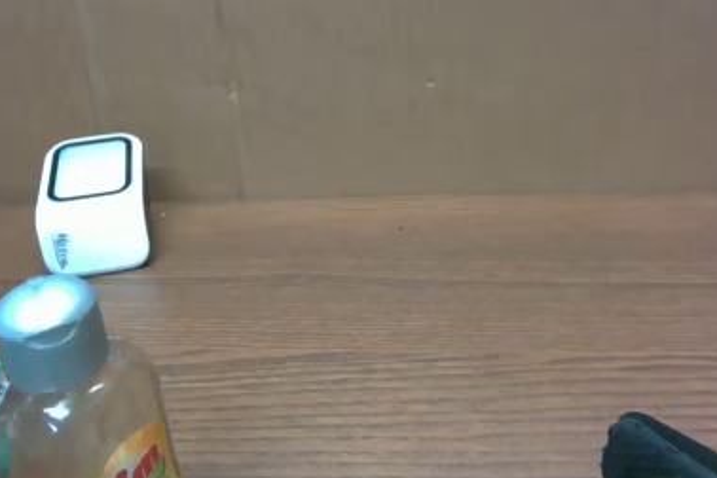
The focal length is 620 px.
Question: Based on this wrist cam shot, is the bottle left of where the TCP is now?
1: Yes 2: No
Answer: 1

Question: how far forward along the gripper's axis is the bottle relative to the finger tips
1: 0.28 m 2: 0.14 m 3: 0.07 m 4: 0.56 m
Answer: 3

